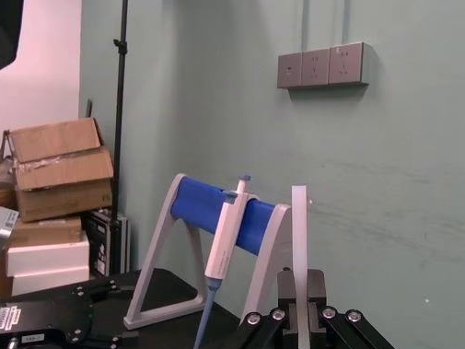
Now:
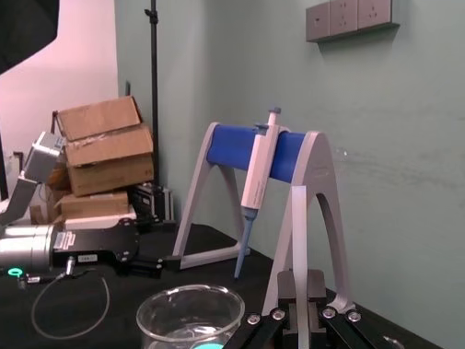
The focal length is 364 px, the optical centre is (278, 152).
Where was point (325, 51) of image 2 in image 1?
[295, 99]
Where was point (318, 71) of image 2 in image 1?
[287, 117]
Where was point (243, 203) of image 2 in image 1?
[207, 272]
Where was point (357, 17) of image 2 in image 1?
[328, 72]
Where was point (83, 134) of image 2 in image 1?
[36, 156]
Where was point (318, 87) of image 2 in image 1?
[286, 133]
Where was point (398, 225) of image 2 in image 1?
[359, 278]
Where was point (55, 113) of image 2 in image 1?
[7, 133]
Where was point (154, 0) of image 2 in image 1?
[124, 30]
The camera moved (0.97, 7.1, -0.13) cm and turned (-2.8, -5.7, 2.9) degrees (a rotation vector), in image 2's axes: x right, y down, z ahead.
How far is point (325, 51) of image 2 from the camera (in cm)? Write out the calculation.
Match in image 1: (295, 99)
Lens distortion: small
With the camera's turn undone = (295, 99) rotated by (2.8, 5.7, -2.9) degrees = (329, 78)
Parallax in y = 78 - 51 = 27 px
Pixels from centre = 78 - 152 = -74 px
Depth = (focal length · move down - pixels from centre · move ahead) / parallax = (364 · 7.1 - (-74) · (-0.13)) / 27 = (2584.4 - 9.62) / 27 = 2574.78 / 27 = 95.4 cm
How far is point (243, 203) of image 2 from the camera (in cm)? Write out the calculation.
Match in image 1: (207, 272)
Lens distortion: small
With the camera's turn undone = (207, 272) rotated by (2.8, 5.7, -2.9) degrees = (250, 254)
Parallax in y = 254 - 203 = 51 px
Pixels from centre = 254 - 152 = 102 px
Depth = (focal length · move down - pixels from centre · move ahead) / parallax = (364 · 7.1 - 102 · (-0.13)) / 51 = (2584.4 - (-13.26)) / 51 = 2597.66 / 51 = 50.9 cm
